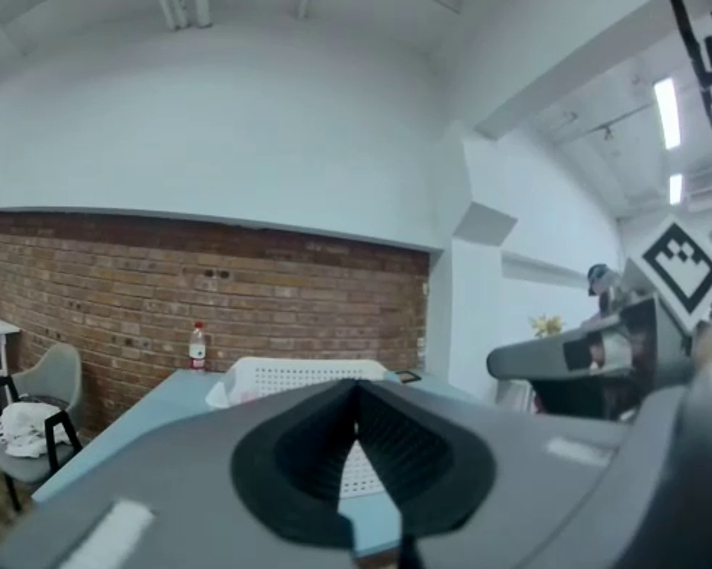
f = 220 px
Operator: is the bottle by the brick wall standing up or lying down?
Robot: It's standing upright.
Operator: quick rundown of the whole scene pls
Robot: A dark gripper fills the foreground, with a light blue table behind it holding a white perforated basket and a clear bottle with a red cap. Behind that is a brick wall with white wall above, and a grey chair with white cloth on it sits at the left. On the right there's another grey device with a black and white square marker, in a bright room with ceiling lights.
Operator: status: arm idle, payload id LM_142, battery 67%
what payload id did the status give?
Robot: LM_142
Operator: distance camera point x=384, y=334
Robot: 1121 millimeters
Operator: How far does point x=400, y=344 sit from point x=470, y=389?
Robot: 456 millimeters
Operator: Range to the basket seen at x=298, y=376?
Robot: 534 millimeters
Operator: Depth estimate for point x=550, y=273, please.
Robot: 1786 millimeters
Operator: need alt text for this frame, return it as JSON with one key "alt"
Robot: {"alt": "Wrist camera view past a dark gripper to a light blue table with a white basket, in front of a brick wall"}
